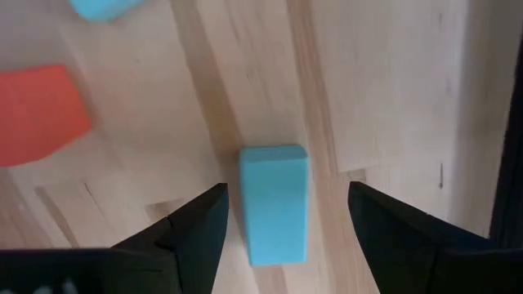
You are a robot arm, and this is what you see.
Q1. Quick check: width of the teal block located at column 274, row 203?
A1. Approximately 3.0 cm

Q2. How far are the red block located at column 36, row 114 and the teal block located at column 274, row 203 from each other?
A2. Approximately 9.5 cm

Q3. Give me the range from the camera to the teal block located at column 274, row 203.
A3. Approximately 12.1 cm

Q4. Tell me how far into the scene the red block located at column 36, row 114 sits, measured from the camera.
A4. Approximately 8.8 cm

